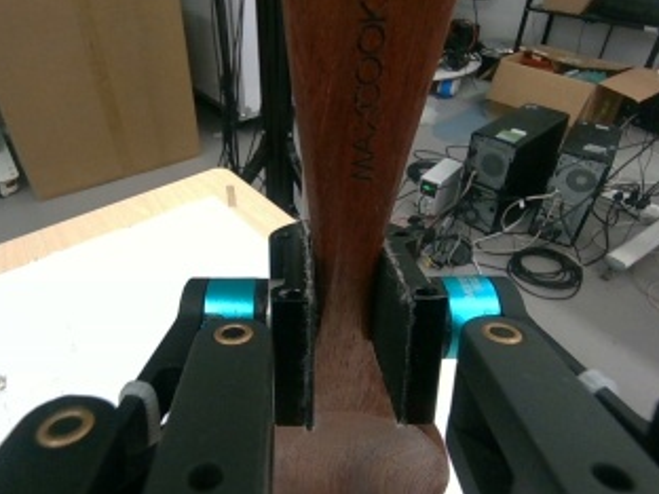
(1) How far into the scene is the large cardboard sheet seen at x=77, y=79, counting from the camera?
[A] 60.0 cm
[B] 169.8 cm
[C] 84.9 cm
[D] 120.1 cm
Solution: B
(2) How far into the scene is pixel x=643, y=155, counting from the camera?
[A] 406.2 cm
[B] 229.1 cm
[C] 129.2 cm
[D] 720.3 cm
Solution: B
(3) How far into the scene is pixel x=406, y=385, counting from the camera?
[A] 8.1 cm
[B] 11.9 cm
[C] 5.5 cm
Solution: A
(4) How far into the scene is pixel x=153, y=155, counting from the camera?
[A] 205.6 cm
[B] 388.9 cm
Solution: A
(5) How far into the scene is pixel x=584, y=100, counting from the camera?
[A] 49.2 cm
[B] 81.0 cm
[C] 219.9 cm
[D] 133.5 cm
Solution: C
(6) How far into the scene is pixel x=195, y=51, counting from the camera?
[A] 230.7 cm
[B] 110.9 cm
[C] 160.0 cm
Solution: A
